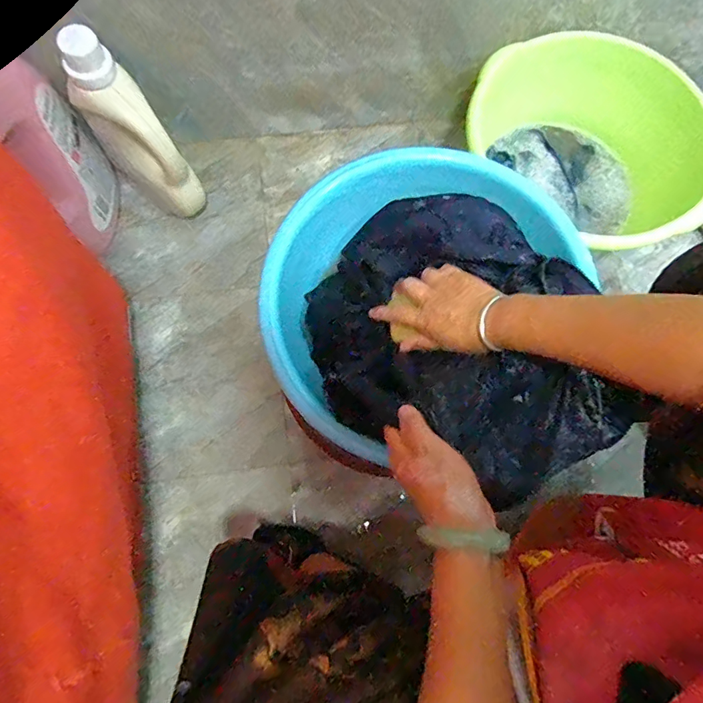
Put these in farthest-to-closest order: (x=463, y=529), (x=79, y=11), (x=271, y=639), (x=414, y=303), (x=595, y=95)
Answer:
(x=595, y=95), (x=79, y=11), (x=414, y=303), (x=271, y=639), (x=463, y=529)

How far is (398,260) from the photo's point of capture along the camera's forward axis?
1.768 feet

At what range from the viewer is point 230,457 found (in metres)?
0.727

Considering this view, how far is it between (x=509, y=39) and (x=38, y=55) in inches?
27.18

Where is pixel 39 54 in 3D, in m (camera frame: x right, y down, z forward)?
(-0.424, -0.404, 0.632)

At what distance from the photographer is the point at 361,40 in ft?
2.313

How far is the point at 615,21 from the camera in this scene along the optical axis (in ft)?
2.399

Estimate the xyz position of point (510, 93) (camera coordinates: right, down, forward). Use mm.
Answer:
(279, -453, 815)

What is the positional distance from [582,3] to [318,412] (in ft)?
2.391

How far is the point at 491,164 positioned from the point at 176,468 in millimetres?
614

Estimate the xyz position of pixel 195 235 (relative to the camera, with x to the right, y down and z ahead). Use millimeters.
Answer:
(-275, -205, 816)

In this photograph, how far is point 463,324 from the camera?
47.3 cm

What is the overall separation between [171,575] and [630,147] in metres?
1.015

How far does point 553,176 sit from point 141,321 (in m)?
0.757

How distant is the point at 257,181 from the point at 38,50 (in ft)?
1.148

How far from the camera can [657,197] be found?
837 mm

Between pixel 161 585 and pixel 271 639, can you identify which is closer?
pixel 271 639

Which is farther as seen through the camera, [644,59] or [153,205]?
[153,205]

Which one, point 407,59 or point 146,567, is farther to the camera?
point 407,59

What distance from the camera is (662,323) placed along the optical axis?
320 mm

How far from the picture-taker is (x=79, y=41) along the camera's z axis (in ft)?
1.856

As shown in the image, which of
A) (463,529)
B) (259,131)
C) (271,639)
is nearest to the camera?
(463,529)

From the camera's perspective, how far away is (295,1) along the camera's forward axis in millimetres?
632
